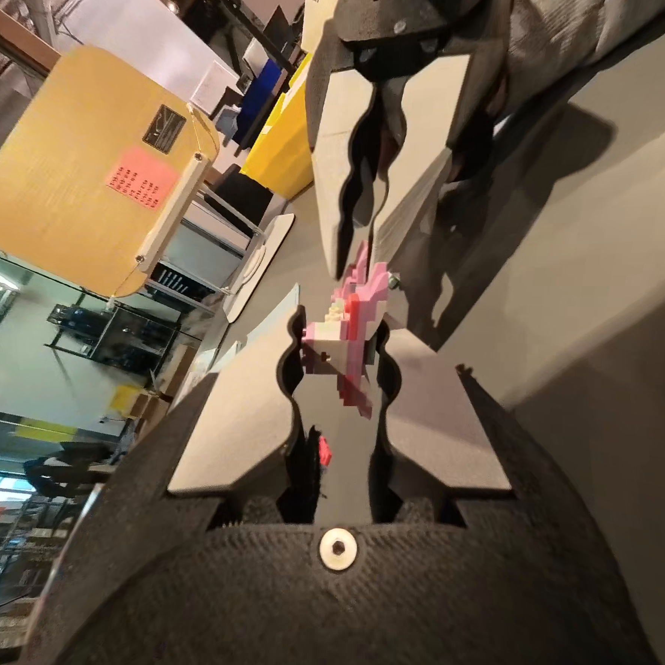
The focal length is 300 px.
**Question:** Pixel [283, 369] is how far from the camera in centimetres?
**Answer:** It's about 10 cm away.

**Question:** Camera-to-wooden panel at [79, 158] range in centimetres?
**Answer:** It's about 48 cm away.

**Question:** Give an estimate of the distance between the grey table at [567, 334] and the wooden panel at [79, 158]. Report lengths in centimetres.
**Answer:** ~65 cm

